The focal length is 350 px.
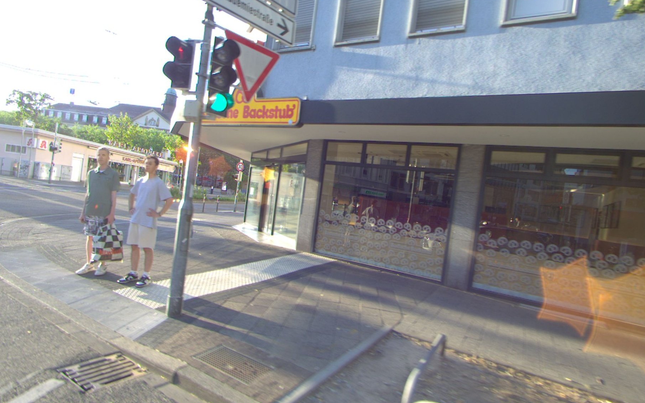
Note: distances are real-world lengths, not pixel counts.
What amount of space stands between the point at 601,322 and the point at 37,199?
726 inches

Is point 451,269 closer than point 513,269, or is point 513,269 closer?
point 513,269

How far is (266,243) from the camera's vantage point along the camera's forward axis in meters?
9.09

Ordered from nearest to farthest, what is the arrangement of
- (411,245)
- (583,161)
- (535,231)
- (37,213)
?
(411,245), (583,161), (37,213), (535,231)

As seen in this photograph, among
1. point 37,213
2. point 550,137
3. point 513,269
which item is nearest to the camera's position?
point 550,137

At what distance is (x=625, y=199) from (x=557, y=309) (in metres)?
5.58

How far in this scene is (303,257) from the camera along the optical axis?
790 centimetres

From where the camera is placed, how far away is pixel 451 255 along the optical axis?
22.5 ft

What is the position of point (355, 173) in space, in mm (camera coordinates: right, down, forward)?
(1732, -1406, 18718)

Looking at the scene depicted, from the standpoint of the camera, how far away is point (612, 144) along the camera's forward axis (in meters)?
5.44

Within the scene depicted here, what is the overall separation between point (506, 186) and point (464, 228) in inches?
351

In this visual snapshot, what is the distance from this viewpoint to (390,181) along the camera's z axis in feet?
41.9

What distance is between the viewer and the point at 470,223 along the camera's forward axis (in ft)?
22.1

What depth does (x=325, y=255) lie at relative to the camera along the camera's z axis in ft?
27.0

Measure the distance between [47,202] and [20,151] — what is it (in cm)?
2240

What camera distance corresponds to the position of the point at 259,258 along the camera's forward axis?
24.3 ft

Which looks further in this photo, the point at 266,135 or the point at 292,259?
the point at 266,135

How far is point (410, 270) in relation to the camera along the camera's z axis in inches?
288

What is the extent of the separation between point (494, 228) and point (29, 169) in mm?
34512

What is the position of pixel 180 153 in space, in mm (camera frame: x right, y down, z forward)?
(-22426, -7323, 55306)

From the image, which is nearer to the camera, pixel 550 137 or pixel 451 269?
pixel 550 137

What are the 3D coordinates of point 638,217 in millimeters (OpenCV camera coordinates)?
(8264, 410, 9222)

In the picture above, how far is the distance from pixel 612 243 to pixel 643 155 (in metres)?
4.88
